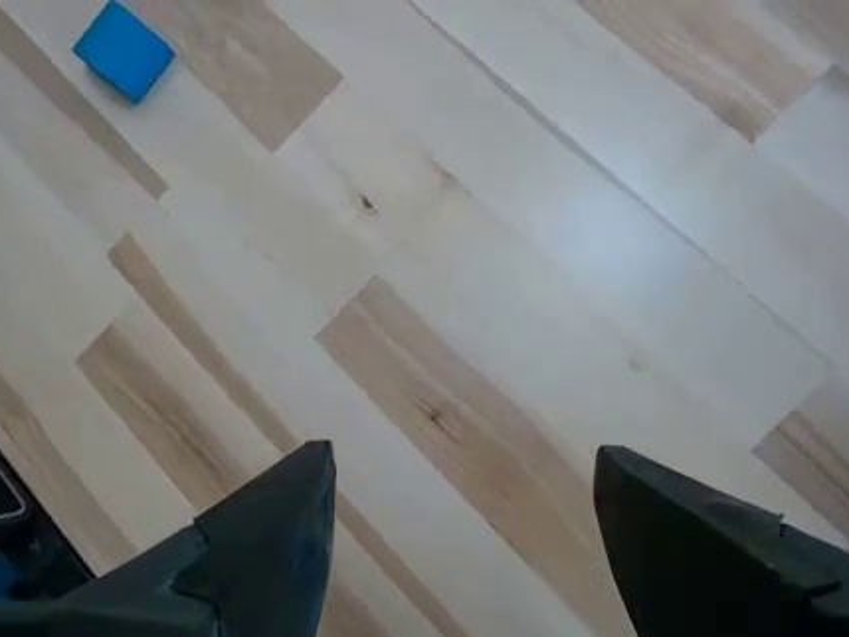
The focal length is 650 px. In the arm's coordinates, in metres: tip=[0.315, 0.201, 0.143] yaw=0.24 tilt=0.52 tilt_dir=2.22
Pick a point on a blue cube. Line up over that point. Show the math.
Blue cube: pixel (123, 48)
Spot straight below the gripper: (520, 449)
Offset right in the picture: about -0.169 m
Offset up in the picture: about 0.177 m
Picture right, in the arm's axes = (cos(yaw), sin(yaw)) = (cos(0.24), sin(0.24)) = (0.971, 0.238)
Picture up, in the arm's axes = (-sin(yaw), cos(yaw)) = (-0.238, 0.971)
Move = offset right * picture right + offset up * picture up = -0.169 * (0.971, 0.238) + 0.177 * (-0.238, 0.971) = (-0.206, 0.132) m
Goal = tip + move = (0.315, 0.201) + (-0.206, 0.132) = (0.109, 0.333) m
Length of the move = sqrt((-0.206)^2 + 0.132^2) = 0.245 m
Lined up before the move (within 0.02 m)? 0.245 >= 0.02, so no
